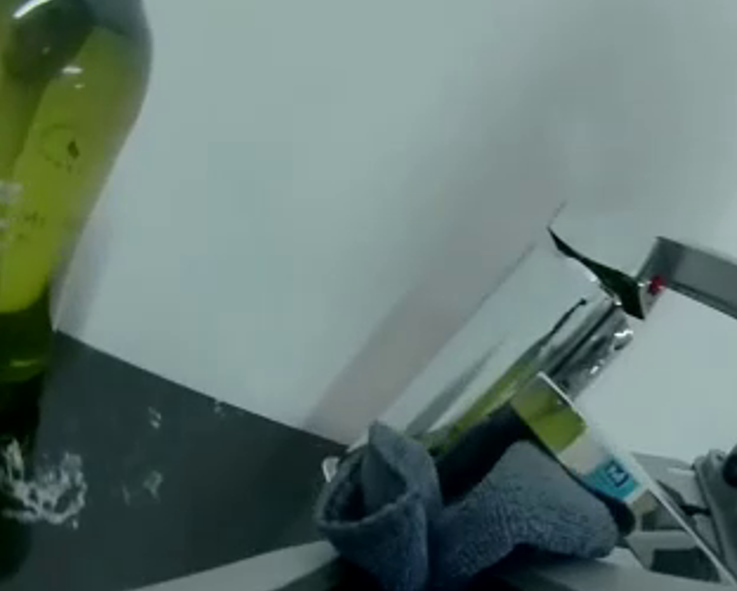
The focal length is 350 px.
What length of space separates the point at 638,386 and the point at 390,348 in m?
0.264

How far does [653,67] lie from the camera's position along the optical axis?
156 millimetres

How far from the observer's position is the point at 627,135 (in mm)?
172

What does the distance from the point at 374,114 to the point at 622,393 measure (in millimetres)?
305

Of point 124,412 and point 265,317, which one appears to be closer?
point 124,412

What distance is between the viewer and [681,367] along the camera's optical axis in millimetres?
284

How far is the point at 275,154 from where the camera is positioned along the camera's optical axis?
14.2 cm

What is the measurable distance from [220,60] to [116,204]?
68 millimetres

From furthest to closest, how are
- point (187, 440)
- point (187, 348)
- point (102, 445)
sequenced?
point (187, 348)
point (187, 440)
point (102, 445)

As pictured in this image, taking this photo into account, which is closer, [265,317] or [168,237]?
[168,237]

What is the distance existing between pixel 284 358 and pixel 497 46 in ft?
0.573

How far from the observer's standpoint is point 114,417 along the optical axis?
0.390ft

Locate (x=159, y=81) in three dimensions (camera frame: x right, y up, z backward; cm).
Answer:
(-7.9, 8.3, -12.1)

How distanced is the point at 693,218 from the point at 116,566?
0.374 meters

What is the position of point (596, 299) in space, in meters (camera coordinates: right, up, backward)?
(0.076, 0.001, -0.105)

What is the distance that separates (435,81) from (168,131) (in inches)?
4.26

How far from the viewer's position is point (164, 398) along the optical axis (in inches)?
5.60

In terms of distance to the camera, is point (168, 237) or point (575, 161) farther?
point (575, 161)

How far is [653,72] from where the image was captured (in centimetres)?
15.8

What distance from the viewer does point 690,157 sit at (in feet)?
0.612

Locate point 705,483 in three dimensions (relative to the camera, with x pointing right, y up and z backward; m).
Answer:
(0.171, -0.089, -0.117)

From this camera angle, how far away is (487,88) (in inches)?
5.88

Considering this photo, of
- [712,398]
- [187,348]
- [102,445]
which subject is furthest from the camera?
[712,398]
